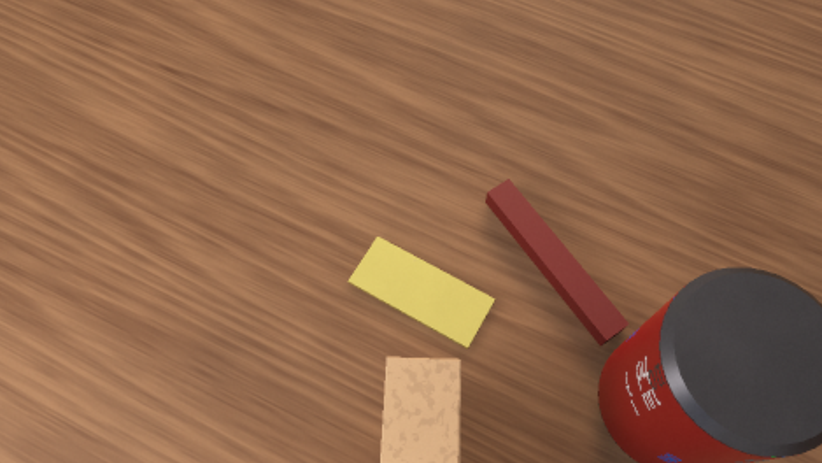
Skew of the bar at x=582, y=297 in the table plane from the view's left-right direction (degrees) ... 56 degrees
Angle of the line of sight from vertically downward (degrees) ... 24 degrees
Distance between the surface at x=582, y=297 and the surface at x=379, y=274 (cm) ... 11 centimeters
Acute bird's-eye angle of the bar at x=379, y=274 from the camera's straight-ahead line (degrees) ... 56 degrees
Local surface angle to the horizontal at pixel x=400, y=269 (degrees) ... 0 degrees
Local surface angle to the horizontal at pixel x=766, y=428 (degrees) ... 0 degrees
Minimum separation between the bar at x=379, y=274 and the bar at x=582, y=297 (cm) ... 3 centimeters
